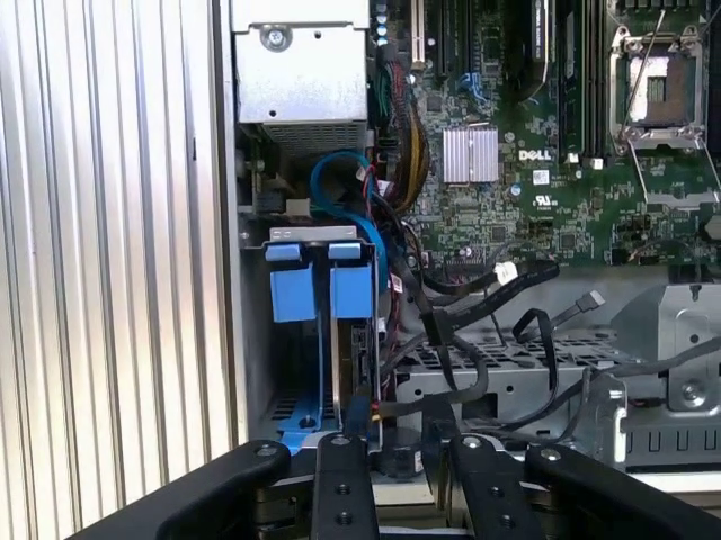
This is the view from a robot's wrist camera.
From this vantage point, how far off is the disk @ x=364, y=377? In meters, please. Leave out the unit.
0.238
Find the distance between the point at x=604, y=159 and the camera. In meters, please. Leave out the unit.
0.344
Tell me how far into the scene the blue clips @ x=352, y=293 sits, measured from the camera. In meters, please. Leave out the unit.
0.229
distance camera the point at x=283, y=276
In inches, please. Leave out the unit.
9.0
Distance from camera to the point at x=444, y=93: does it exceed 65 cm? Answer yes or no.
No.
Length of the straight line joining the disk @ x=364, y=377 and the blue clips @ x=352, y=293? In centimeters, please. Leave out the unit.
4.7
